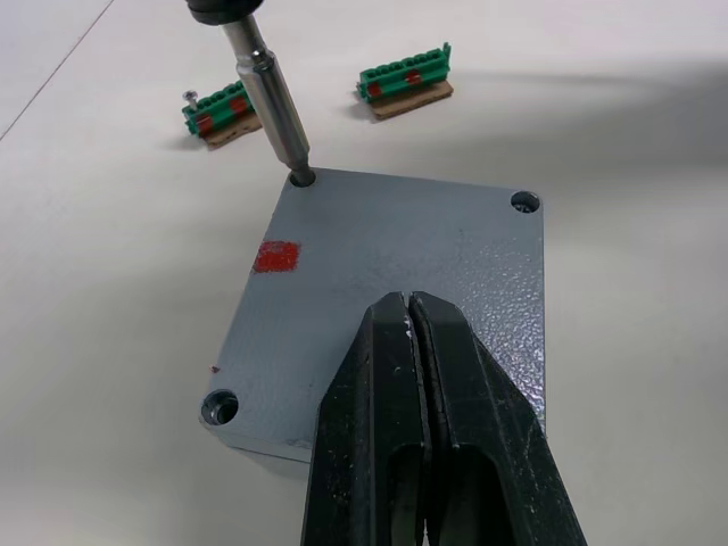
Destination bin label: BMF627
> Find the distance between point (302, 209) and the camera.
The range from the camera to point (302, 209) is 0.114 meters.
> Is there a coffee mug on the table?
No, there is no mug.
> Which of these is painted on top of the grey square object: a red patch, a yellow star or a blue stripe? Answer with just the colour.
Red
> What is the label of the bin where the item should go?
The item should go in the bin labelled BMF627.
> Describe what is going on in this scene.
A grey square box with round holes at its corners sits on a pale surface, with a dark gripper in front of it. A metal screwdriver-like tool points down into one of the corner holes. Two small green pieces with red marks stand on brown bases behind the box.
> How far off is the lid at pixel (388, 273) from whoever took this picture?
From the lens, the lid at pixel (388, 273) is about 0.105 meters away.
